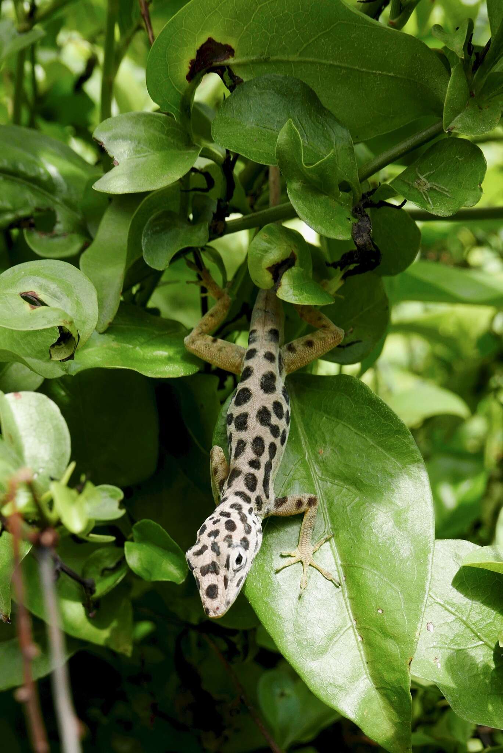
Q1. Estimate, in the real 3D scene, the distance from the green leaf @ x=270, y=116 to the anole lizard @ x=254, y=446.
A1. 6.9 cm

Q2. From the camera, how far is the anole lizard @ x=254, y=446?
A2. 22.1 cm

Q3. Are the camera and the green leaf @ x=270, y=116 separated by more than 10 cm? Yes or no?
A3. Yes

Q4. What's the distance from my viewpoint to the surface at x=211, y=575?
A4. 20.5 cm

Q5. Depth to the surface at x=391, y=237, please.
A5. 21.5 cm

Q6. What's the distance from my viewpoint to the surface at x=190, y=305?
A6. 25.7 cm

Q7. Need depth of the surface at x=380, y=313 from the camera.
A7. 22.6 cm

